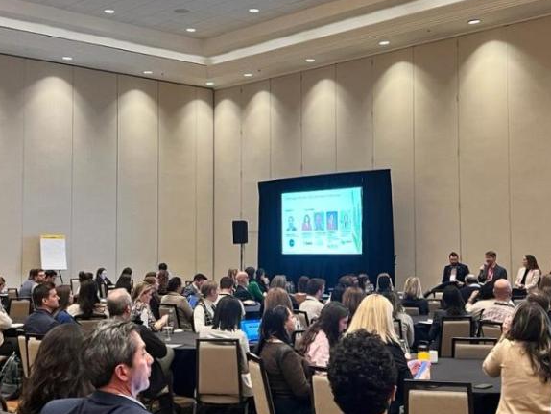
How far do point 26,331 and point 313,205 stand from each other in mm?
10313

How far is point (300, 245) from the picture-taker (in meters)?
17.1

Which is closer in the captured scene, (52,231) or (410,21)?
(410,21)

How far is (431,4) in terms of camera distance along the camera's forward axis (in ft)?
46.0

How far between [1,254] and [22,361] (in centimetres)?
993

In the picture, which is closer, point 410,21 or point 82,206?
point 410,21

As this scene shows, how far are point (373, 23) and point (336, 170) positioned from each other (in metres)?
3.22

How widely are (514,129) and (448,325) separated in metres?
6.94

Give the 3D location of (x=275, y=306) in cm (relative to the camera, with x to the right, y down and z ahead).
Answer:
(0, 65, 547)

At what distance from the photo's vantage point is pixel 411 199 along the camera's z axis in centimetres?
1540

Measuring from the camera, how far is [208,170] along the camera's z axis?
19547mm

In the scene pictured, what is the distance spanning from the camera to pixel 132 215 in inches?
716

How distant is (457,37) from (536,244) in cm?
392

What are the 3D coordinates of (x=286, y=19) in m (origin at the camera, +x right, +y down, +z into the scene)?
(0.22, -3.69, 16.31)

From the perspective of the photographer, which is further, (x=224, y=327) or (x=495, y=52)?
(x=495, y=52)

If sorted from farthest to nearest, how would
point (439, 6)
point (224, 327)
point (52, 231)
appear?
1. point (52, 231)
2. point (439, 6)
3. point (224, 327)

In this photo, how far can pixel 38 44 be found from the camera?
1586 centimetres

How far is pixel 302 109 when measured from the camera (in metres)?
17.6

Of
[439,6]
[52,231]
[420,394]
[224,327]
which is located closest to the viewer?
[420,394]

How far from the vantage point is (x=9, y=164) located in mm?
16425

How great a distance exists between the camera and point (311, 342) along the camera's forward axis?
5953mm

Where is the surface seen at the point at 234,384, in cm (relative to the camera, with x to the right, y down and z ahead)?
(-32, 141, 669)

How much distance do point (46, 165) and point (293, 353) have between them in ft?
41.5
